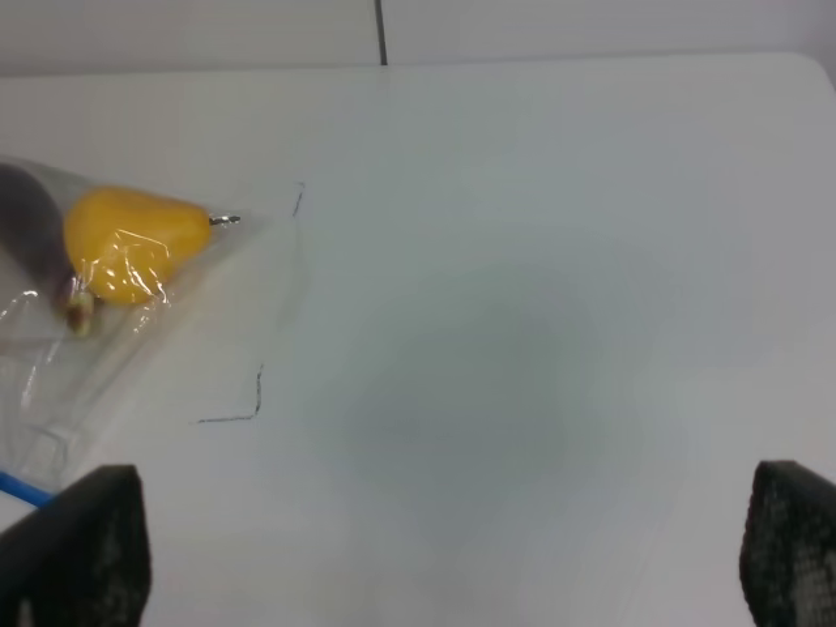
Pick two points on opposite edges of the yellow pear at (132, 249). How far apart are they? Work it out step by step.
True span ≈ 7.5 cm
Edges: (120, 304), (146, 192)
Span in the image = √((146 − 120)² + (304 − 192)²) = 115 px
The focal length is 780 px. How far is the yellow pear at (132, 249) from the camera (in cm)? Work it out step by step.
Distance from the camera = focal length × true span / span in the image = 780 × 7.5 / 115 = 50.9 cm
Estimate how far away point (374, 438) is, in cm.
44.3
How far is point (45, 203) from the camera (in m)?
0.596
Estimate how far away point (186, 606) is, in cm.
38.7
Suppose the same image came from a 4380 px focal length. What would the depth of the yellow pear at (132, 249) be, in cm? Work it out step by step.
Distance from the camera = focal length × true span / span in the image = 4380 × 7.5 / 115 = 285.7 cm
